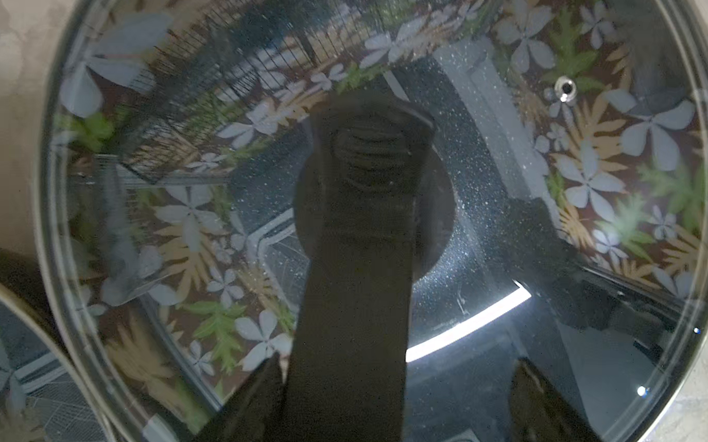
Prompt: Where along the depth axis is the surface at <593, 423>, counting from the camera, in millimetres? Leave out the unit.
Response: 167

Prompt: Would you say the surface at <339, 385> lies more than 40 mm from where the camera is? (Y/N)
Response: Y

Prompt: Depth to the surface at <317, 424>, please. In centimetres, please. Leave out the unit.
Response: 8.1

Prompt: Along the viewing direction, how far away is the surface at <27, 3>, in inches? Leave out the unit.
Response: 10.5

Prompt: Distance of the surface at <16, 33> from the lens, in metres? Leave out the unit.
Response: 0.271

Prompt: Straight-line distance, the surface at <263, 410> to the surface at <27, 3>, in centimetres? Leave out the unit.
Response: 33.6

